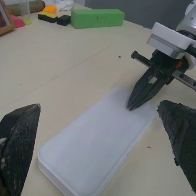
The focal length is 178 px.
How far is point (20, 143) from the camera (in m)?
0.07
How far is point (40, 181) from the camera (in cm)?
21.8
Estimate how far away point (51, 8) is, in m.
0.73
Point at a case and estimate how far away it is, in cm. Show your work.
Pixel: (100, 142)
Opposite edges: (71, 123), (123, 161)
Apparent span = √((123 − 71)² + (161 − 123)²) = 64 px
Physical span ≈ 9.4 cm
Depth = focal length × physical span / apparent span = 178 × 9.4 / 64 = 26.1 cm
